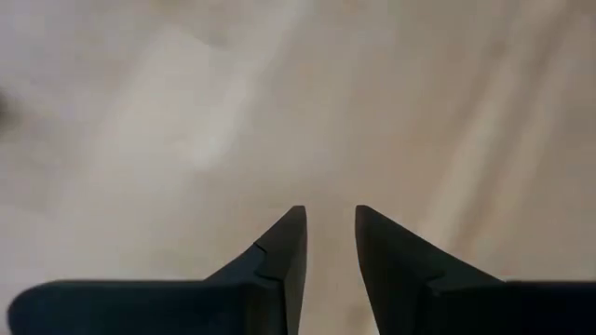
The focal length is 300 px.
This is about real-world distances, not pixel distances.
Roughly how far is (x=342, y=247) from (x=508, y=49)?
27.6cm

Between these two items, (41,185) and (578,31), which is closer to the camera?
(41,185)

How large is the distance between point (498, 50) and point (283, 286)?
14.48 inches

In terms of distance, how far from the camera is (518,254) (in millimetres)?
311

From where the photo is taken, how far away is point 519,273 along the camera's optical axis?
0.310 meters

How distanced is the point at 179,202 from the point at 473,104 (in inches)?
11.89

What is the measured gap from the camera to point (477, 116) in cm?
30.9

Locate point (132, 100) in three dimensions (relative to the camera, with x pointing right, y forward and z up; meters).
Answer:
(-0.141, 0.253, 0.059)

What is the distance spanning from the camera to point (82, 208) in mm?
243

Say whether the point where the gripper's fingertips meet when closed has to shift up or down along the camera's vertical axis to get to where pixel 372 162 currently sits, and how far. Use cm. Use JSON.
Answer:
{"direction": "up", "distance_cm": 2.7}

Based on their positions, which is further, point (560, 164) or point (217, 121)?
point (560, 164)

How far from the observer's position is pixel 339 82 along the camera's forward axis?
285 millimetres

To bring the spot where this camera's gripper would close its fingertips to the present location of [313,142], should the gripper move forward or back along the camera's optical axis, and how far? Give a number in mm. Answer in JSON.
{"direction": "forward", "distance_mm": 169}

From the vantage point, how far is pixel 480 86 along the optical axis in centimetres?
31.2

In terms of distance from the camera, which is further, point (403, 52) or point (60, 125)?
point (403, 52)

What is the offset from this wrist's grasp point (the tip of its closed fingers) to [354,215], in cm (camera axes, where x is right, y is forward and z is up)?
(4.0, 17.2, -2.3)

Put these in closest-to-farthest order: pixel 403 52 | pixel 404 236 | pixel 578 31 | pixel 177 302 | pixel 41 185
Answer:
pixel 177 302 < pixel 404 236 < pixel 41 185 < pixel 403 52 < pixel 578 31

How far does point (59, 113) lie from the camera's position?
243 mm

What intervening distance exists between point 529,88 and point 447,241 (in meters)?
0.189

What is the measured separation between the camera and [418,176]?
29.5 cm

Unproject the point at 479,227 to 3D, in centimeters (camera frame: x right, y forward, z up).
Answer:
(18.2, 30.4, -5.8)

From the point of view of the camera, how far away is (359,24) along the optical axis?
29.2 cm

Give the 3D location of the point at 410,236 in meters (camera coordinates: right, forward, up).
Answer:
(0.029, 0.079, -0.017)

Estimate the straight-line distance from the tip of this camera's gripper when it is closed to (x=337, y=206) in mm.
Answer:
172

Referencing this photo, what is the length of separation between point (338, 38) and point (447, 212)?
0.660 ft

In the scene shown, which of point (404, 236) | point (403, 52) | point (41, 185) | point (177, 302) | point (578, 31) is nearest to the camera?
point (177, 302)

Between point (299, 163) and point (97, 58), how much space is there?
19.2 centimetres
